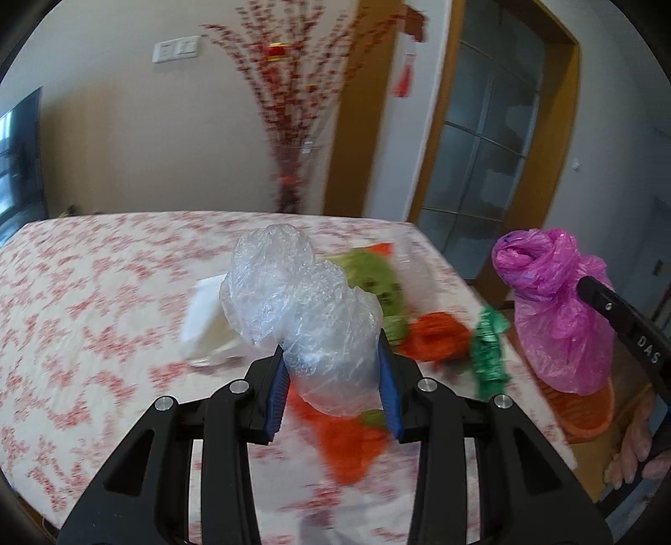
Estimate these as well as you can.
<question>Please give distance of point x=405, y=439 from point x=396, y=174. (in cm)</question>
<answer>100.1 centimeters</answer>
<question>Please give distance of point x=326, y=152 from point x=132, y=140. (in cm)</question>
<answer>74.7 centimeters</answer>
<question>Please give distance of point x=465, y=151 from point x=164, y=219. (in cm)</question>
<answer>145.9 centimeters</answer>
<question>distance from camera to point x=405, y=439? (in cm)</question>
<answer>6.3 centimeters</answer>
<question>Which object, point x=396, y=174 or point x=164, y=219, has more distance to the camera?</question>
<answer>Point x=396, y=174</answer>
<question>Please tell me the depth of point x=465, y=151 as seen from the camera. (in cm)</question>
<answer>121.6 centimeters</answer>
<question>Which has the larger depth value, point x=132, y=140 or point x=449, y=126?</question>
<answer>Point x=449, y=126</answer>
